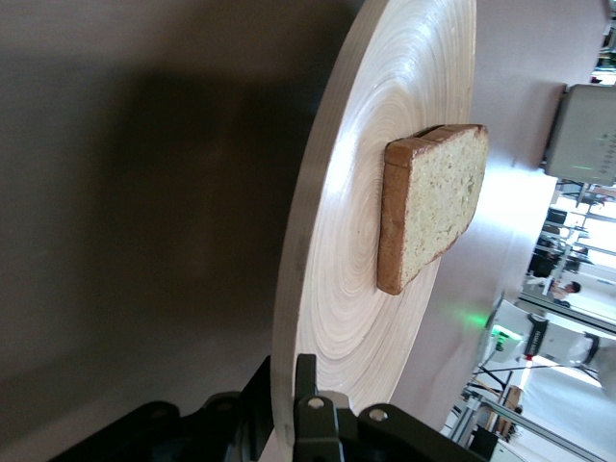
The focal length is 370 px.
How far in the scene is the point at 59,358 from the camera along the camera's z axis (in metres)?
0.141

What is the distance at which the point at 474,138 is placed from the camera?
24.9 cm

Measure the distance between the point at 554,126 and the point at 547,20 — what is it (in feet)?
1.638

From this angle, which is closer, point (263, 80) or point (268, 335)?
point (263, 80)

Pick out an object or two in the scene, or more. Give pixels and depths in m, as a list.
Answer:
- bread (433, 202): 0.219 m
- plate (403, 115): 0.193 m

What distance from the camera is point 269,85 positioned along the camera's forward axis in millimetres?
185

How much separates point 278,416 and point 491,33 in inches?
18.16

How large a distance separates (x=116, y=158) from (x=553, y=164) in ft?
3.883

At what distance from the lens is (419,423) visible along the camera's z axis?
10.6cm

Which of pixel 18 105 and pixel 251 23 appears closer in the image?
pixel 18 105

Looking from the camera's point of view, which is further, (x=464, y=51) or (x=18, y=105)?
(x=464, y=51)

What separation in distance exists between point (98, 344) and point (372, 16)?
158 mm

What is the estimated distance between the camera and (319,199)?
4.03 inches

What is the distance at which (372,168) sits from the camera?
178 mm

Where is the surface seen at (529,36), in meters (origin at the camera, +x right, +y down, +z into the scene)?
(0.330, -0.300, 0.557)

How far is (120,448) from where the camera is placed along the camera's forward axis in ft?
0.319

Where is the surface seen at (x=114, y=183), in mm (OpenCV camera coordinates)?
(-74, -19, 139)

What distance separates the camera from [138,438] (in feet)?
0.332
